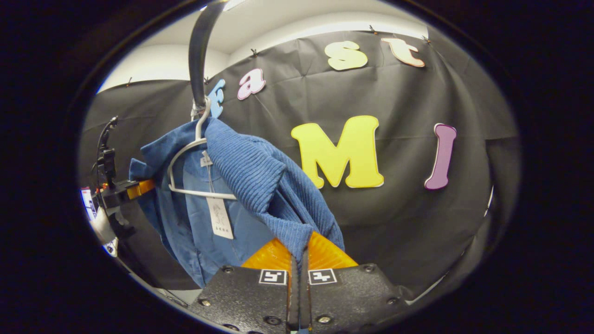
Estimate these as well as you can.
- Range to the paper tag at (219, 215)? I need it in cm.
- The depth is 22.9 centimetres.
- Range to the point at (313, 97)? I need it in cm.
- The depth is 58.9 centimetres.
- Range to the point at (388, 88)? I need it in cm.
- The depth is 43.5 centimetres.
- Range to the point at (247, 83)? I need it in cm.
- The depth is 73.2 centimetres.
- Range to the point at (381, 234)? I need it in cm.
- The depth is 52.4 centimetres.
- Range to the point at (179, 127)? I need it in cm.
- The depth is 20.0 centimetres.
